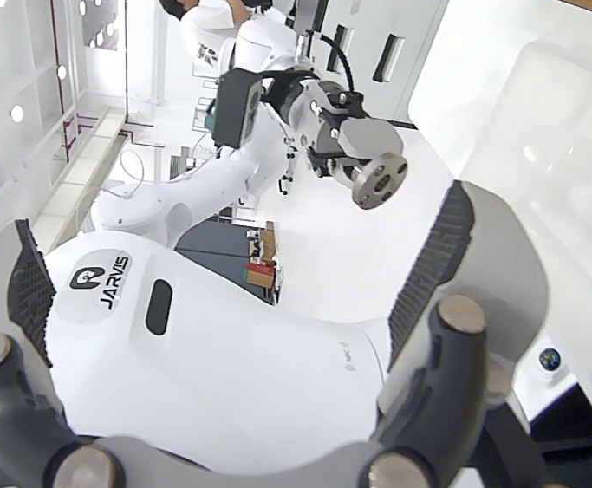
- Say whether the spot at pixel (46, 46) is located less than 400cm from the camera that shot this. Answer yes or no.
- No
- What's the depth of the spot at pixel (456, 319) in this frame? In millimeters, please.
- 79mm, roughly.
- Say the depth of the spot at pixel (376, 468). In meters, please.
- 0.062m, roughly.
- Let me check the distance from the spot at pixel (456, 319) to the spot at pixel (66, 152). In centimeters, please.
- About 707.5cm.
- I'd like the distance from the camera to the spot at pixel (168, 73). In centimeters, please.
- 602.1cm, roughly.
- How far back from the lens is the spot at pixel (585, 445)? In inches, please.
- Around 34.7in.
